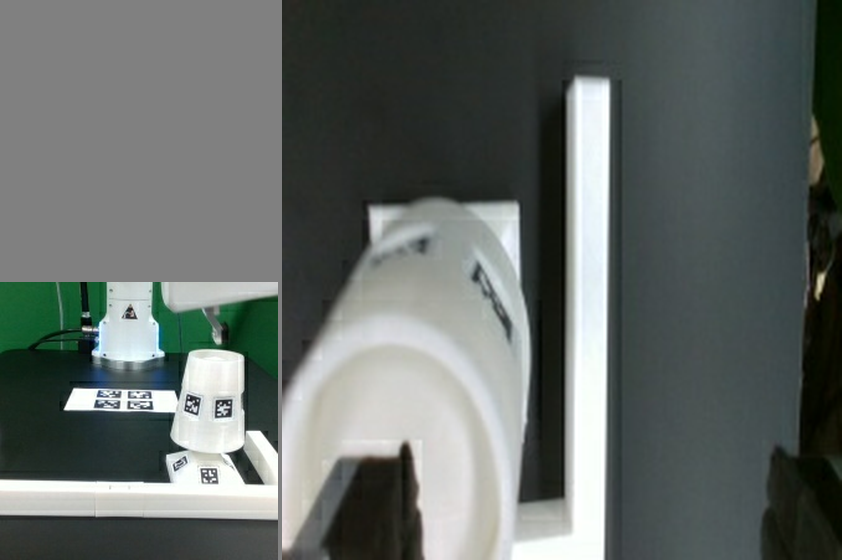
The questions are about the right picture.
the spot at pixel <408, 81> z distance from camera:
23.4 centimeters
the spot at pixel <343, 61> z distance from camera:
22.7 centimeters
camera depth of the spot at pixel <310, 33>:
22.3 centimeters
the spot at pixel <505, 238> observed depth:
23.3 centimeters
